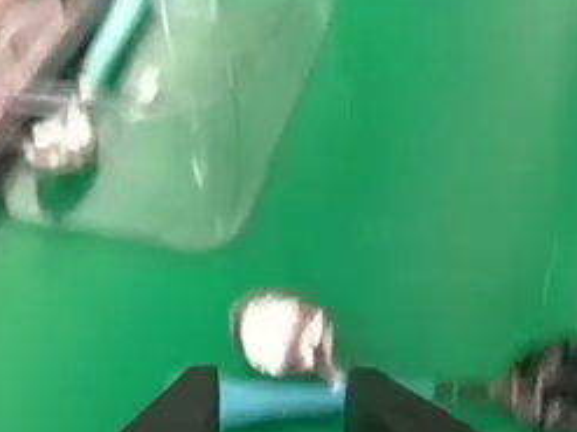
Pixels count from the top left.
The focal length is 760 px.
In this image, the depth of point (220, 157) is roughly 42.5 cm.
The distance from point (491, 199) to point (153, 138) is 19.0 cm.
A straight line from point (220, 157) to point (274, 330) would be 12.3 cm long.
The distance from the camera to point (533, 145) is 41.4 cm.
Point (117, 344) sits 34.7 cm from the camera.
